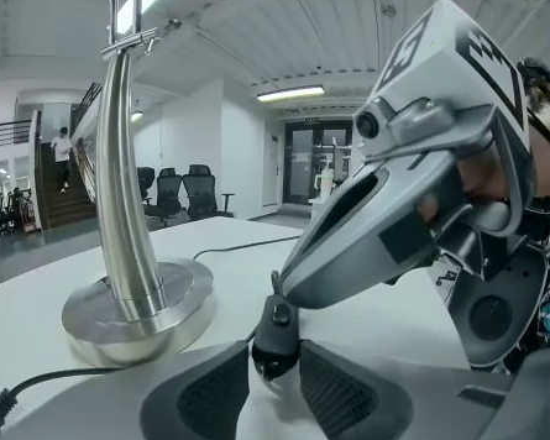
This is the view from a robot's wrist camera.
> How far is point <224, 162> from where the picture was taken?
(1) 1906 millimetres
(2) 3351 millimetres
2
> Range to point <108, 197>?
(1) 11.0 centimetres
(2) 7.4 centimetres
1
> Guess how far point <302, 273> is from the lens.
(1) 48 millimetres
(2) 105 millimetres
2
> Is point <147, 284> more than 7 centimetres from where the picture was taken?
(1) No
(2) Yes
2
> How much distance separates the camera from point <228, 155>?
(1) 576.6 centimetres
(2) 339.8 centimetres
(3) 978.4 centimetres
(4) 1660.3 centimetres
2
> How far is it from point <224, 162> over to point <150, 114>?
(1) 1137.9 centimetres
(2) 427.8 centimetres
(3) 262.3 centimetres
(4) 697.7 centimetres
3
